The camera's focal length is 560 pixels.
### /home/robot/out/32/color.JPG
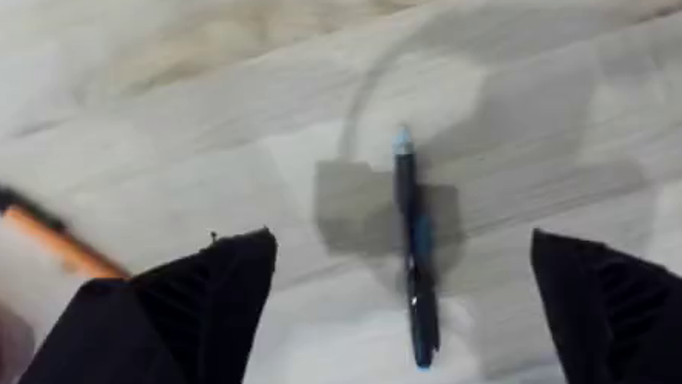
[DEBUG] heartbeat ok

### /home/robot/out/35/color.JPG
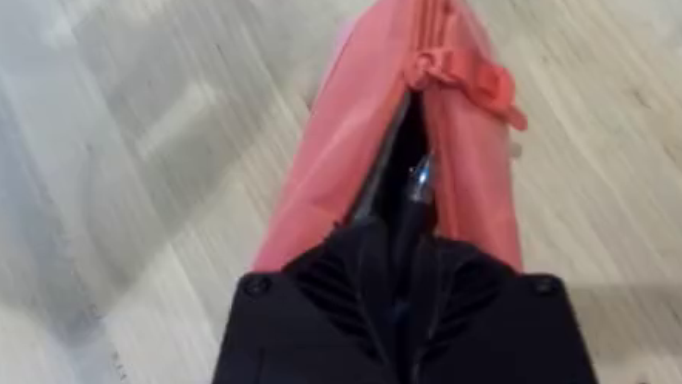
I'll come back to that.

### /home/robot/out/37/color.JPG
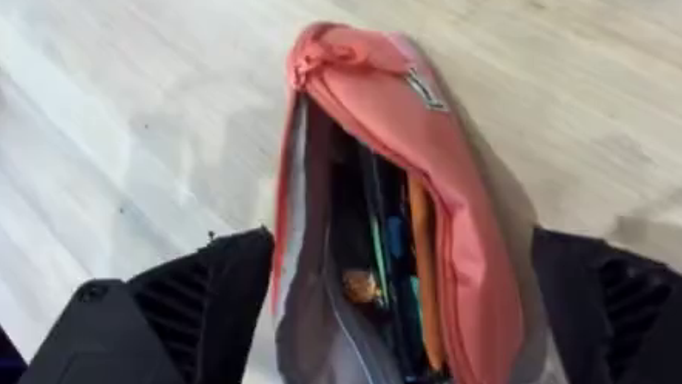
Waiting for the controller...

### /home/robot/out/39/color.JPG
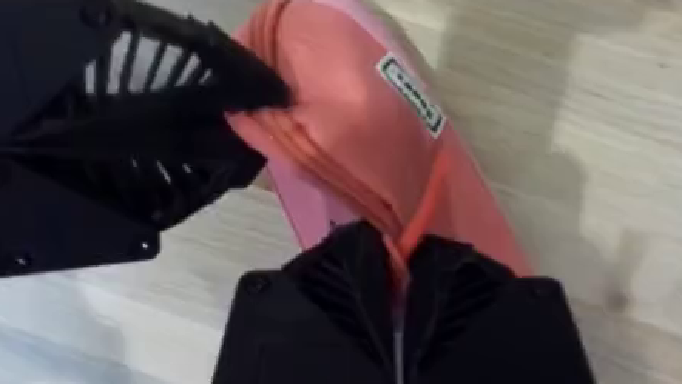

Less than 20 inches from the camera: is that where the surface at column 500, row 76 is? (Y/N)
Y
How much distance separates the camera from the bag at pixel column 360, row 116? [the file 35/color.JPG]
8.3 inches
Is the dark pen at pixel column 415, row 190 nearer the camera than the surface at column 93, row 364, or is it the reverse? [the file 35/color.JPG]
the dark pen at pixel column 415, row 190
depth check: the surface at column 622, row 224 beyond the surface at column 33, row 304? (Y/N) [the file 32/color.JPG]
N
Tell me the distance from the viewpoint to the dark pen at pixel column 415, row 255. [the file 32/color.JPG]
12.8 inches
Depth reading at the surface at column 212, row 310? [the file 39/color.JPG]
13.0 inches
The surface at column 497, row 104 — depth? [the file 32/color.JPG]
12.4 inches
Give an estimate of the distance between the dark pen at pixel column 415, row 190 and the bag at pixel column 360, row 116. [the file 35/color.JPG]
1.4 inches
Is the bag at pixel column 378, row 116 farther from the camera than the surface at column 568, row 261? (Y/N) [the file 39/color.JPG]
N
